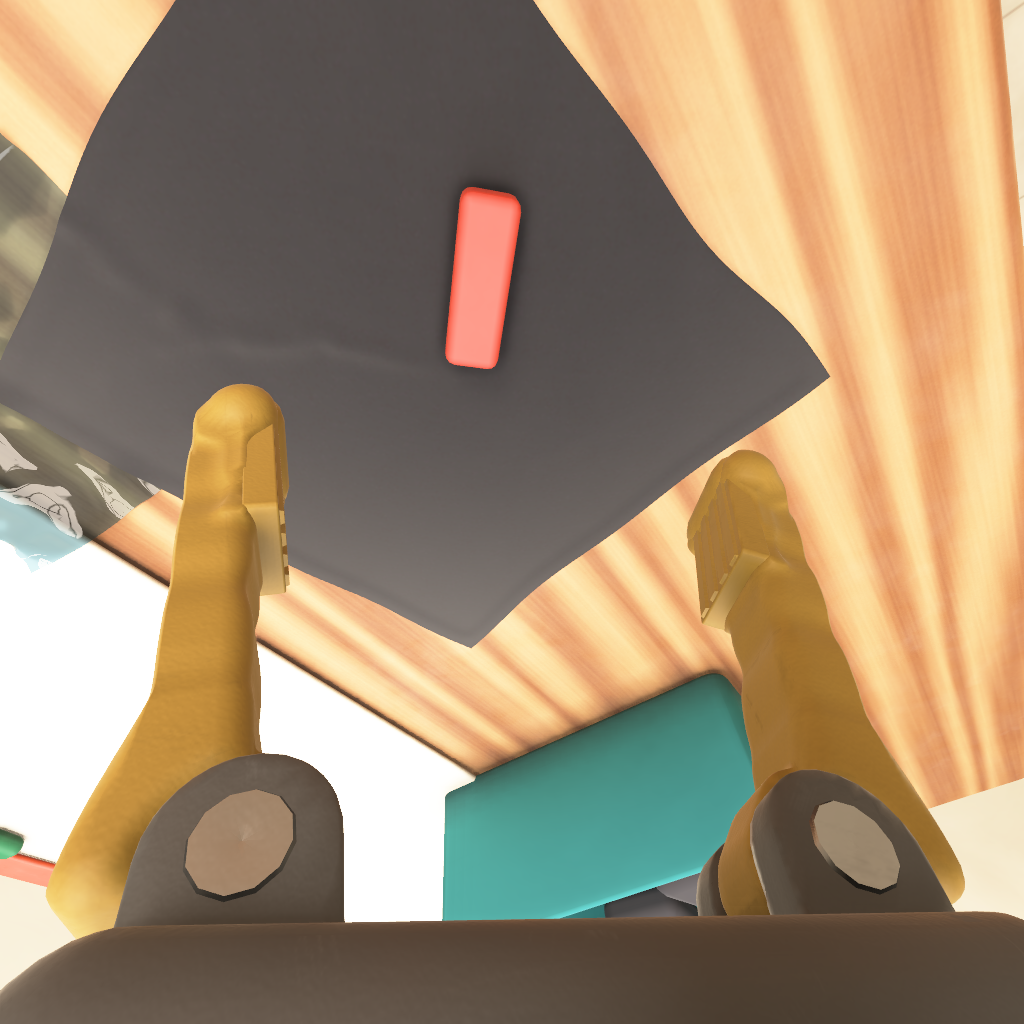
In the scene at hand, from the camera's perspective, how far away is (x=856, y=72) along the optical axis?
0.267m

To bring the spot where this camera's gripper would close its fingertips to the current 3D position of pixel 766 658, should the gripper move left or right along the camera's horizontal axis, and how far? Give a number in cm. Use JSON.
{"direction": "right", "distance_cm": 4.5}

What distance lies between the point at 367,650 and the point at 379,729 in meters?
0.111

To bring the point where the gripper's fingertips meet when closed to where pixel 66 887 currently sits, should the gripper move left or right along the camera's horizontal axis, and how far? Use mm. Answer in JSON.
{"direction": "left", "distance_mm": 38}

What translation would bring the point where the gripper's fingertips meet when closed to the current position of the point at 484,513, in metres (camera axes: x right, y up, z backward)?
(-0.019, -0.012, -0.277)

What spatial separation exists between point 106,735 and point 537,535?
1.529 feet

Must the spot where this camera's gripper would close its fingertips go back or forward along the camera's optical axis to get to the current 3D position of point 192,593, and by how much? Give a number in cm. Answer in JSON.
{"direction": "back", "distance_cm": 5.9}

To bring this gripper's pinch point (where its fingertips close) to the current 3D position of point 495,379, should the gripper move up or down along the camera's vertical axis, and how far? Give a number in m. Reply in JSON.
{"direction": "up", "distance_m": 0.074}

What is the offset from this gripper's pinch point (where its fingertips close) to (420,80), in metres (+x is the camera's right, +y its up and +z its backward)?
(-0.041, 0.192, -0.121)

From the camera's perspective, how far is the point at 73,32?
0.238m

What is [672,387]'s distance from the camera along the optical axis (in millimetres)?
361

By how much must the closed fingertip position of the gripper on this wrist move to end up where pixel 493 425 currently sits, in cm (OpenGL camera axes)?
(-1.1, 4.7, -23.3)

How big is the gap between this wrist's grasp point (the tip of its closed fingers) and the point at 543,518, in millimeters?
285

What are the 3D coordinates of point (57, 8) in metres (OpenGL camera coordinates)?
(-0.195, 0.216, -0.234)

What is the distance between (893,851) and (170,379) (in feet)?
1.274

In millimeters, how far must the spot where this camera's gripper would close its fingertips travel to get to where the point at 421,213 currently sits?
218

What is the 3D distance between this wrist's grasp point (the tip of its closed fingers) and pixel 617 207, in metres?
0.229

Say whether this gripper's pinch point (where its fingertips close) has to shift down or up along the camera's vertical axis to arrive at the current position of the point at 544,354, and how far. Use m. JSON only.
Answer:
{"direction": "up", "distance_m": 0.088}

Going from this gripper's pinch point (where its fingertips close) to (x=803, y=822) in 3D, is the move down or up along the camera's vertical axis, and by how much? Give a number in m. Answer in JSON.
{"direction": "down", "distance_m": 0.046}

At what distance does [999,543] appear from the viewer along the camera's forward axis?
0.474 m
